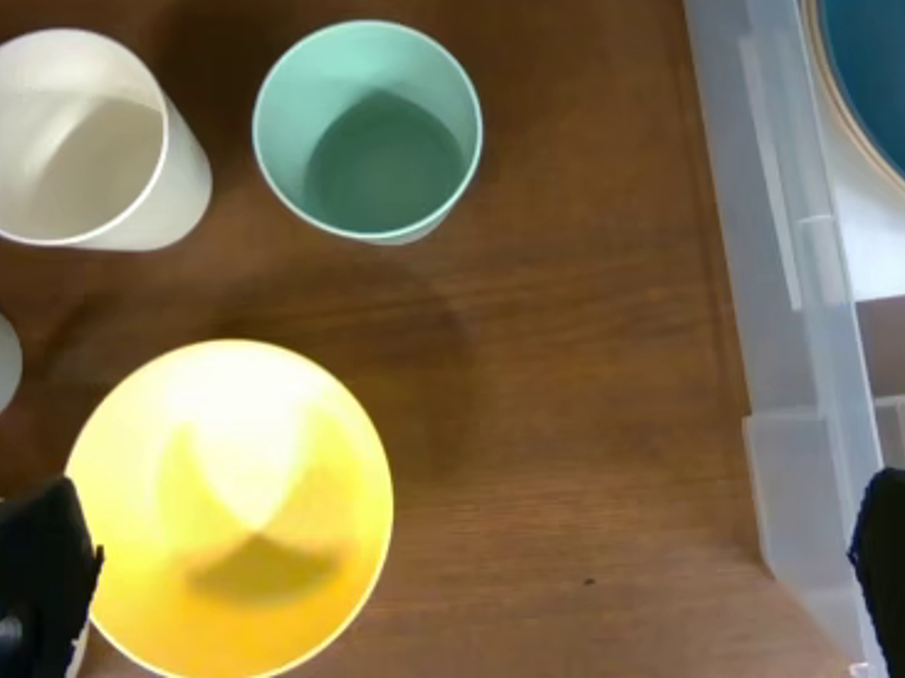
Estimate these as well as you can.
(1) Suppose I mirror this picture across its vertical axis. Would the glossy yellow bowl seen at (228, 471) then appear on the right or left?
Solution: right
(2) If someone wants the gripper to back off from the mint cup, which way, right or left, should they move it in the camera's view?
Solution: right
